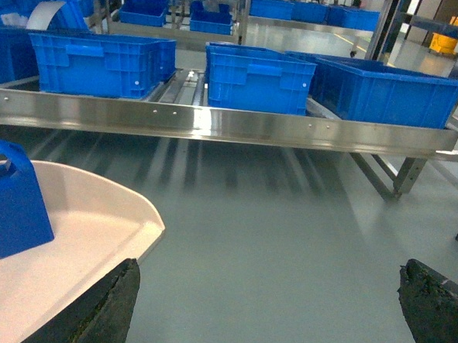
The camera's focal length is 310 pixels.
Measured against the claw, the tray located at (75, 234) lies left.
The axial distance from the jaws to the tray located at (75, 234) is 5.7 inches.
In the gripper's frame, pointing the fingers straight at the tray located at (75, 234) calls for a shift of 6.0 inches to the left and 4.4 inches down.
